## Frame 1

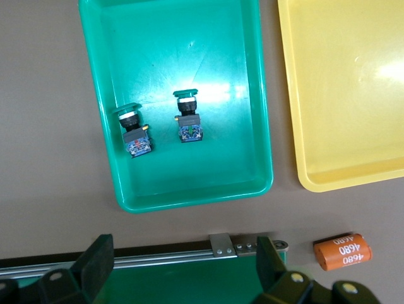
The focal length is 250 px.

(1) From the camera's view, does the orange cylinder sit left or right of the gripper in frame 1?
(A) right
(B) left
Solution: (A)
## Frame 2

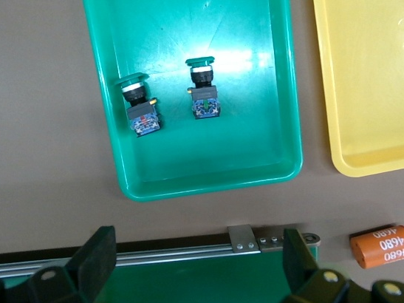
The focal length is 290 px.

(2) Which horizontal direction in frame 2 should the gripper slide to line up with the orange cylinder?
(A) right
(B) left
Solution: (A)
